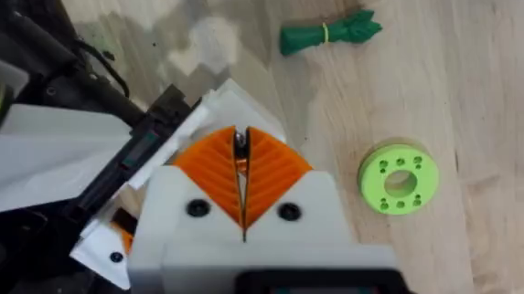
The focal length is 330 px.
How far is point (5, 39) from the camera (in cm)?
19.2
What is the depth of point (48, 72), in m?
0.196
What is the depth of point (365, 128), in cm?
39.4
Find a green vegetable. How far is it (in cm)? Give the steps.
Location: (330, 32)
Edge pixels: (278, 43), (377, 22)
Size in the image = sqrt((377 - 278)**2 + (43 - 22)**2) = 101 px
Real size ~ 9.8 cm
Depth = focal length * real size / size in the image = 330 * 9.8 / 101 = 32.0 cm
